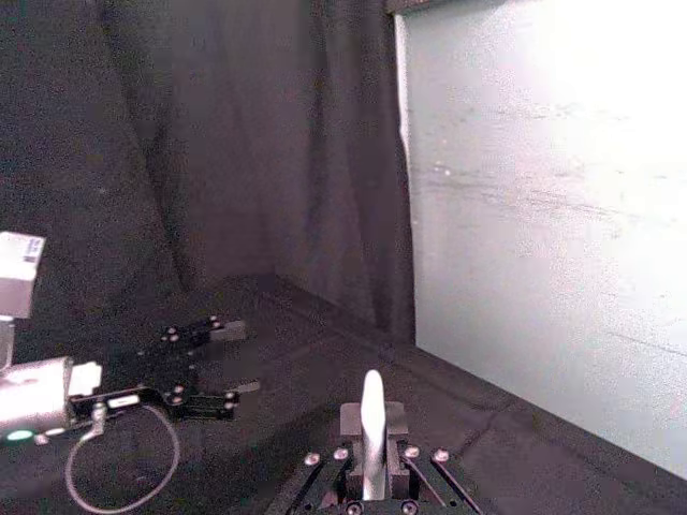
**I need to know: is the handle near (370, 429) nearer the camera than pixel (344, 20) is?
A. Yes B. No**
A

